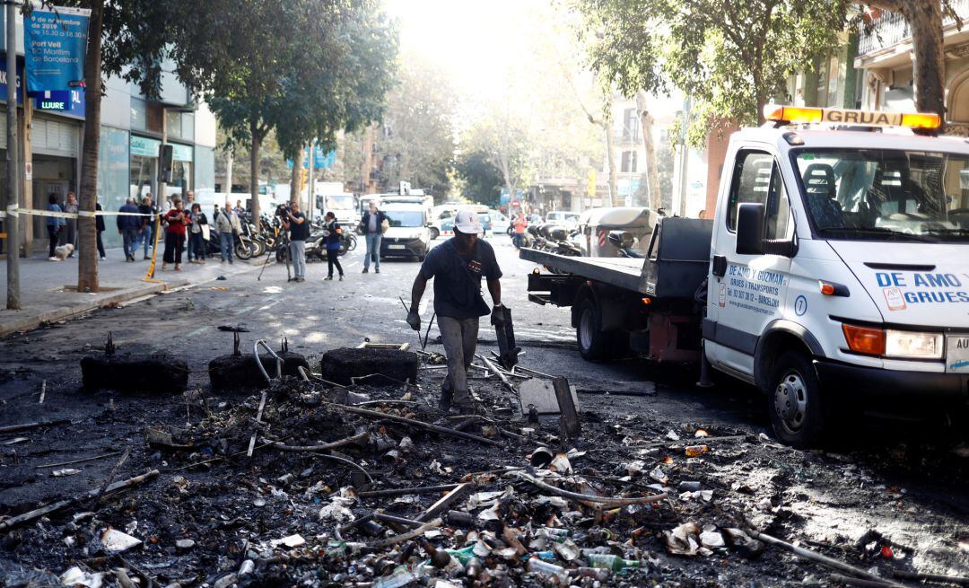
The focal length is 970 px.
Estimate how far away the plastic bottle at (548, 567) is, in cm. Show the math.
Edge pixels: (527, 561), (564, 574)
Physical size: about 19.0 cm
Apparent size = sqrt((564 - 527)^2 + (574 - 561)^2) = 39 px
Distance = focal length * physical size / apparent size = 970 * 19.0 / 39 = 472.6 cm
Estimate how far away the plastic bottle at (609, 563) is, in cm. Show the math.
Edge pixels: (585, 556), (639, 566)
Physical size: about 27.1 cm
Apparent size = sqrt((639 - 585)^2 + (566 - 556)^2) = 55 px
Distance = focal length * physical size / apparent size = 970 * 27.1 / 55 = 477.9 cm
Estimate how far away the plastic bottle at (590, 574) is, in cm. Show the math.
Edge pixels: (572, 570), (608, 578)
Physical size: about 17.8 cm
Apparent size = sqrt((608 - 572)^2 + (578 - 570)^2) = 37 px
Distance = focal length * physical size / apparent size = 970 * 17.8 / 37 = 466.6 cm
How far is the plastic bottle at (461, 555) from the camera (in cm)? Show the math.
Edge pixels: (447, 552), (473, 547)
Physical size: about 13.4 cm
Apparent size = sqrt((473 - 447)^2 + (552 - 547)^2) = 26 px
Distance = focal length * physical size / apparent size = 970 * 13.4 / 26 = 499.9 cm
